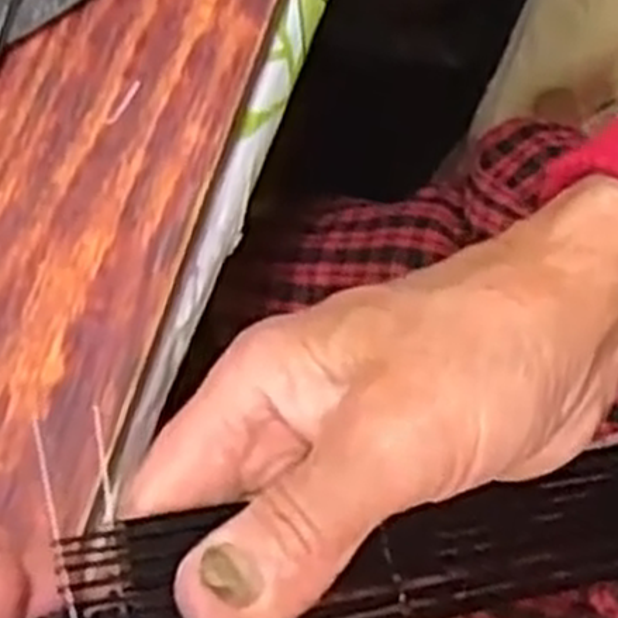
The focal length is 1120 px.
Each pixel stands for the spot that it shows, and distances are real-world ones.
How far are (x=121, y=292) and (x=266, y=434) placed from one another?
0.529ft

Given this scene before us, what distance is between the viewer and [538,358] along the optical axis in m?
0.24

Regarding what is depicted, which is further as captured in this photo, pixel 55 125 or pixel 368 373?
pixel 55 125

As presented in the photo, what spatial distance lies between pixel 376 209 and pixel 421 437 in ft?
1.32

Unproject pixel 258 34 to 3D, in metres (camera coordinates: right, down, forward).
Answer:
(-0.019, -0.104, 0.418)

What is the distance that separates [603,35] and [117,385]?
0.47 m

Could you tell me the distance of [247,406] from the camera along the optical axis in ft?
0.85

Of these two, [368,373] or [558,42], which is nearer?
[368,373]

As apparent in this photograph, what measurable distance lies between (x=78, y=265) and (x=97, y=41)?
0.290 feet

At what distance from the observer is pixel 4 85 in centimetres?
42.7

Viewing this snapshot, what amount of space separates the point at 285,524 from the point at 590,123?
0.66 metres

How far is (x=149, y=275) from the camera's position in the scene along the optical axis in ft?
1.33

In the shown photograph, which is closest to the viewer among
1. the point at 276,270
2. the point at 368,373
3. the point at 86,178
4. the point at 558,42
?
the point at 368,373

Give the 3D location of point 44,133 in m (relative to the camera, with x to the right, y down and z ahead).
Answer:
(-0.100, -0.066, 0.420)

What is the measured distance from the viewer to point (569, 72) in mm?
776

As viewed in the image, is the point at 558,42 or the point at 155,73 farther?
the point at 558,42

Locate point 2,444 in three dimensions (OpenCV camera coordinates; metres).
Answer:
(-0.108, 0.047, 0.403)

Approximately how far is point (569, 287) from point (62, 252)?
222 millimetres

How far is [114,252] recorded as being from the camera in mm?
409

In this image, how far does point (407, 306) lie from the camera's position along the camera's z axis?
0.25 m

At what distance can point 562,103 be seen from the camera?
0.82 metres

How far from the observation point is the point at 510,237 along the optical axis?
0.27 m

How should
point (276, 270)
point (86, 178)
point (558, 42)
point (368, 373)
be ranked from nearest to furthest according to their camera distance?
point (368, 373), point (86, 178), point (276, 270), point (558, 42)
